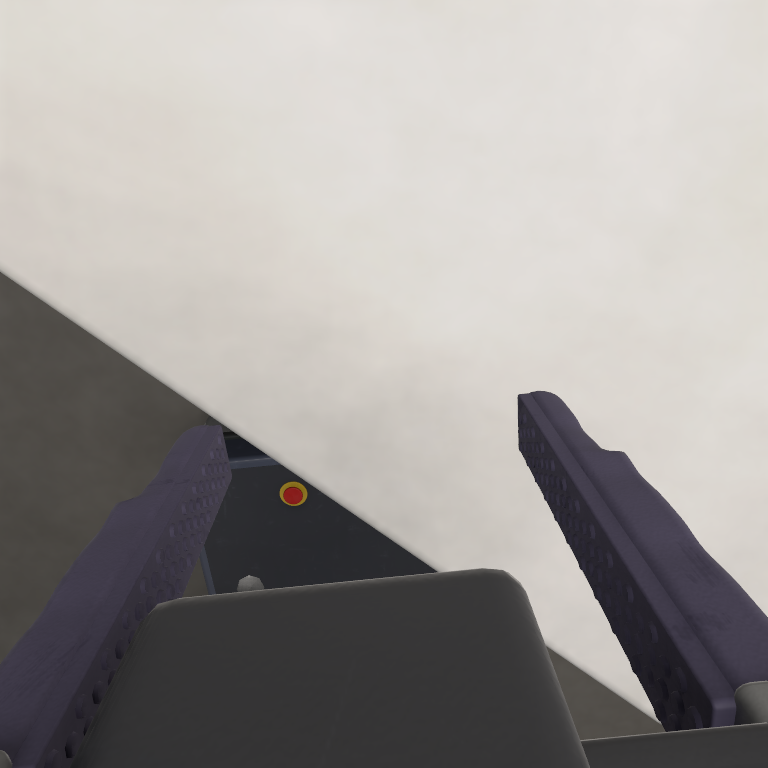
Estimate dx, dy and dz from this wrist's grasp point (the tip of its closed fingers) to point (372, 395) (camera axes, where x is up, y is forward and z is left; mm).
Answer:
(8, 172, 3)

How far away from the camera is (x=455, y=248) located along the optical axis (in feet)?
1.021

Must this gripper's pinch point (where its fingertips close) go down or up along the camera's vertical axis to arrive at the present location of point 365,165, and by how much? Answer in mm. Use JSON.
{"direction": "up", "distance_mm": 122}

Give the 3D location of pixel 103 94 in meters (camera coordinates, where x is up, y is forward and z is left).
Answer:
(0.136, 0.282, 0.131)

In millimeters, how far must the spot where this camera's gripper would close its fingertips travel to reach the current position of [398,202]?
171

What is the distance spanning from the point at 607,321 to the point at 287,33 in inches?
8.44

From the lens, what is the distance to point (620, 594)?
99 millimetres

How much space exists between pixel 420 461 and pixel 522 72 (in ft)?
0.688

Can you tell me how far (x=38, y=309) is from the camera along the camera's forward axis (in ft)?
3.861

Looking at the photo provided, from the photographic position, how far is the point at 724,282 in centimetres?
32.1

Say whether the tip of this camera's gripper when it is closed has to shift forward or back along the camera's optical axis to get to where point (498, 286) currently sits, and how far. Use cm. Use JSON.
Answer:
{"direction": "forward", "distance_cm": 15.1}

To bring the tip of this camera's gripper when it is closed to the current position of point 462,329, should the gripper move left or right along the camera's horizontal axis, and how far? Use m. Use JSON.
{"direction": "right", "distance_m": 0.046}

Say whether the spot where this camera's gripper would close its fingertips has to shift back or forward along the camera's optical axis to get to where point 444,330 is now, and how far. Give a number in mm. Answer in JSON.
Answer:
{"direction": "forward", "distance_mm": 159}

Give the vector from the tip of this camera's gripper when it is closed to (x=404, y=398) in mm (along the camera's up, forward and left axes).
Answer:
(6, 173, -15)

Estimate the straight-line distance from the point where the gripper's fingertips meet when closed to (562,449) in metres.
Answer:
0.055

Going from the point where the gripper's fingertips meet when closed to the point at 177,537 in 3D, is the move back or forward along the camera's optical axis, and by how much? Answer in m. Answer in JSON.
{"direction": "back", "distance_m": 0.043}

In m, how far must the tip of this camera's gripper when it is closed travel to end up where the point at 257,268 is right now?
0.174

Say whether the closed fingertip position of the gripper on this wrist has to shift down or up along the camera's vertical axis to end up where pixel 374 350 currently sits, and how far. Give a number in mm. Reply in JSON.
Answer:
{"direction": "up", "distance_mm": 33}

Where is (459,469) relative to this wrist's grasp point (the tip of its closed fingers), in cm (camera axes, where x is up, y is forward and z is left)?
(-3.6, 19.0, -4.8)

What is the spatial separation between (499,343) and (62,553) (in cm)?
138.3
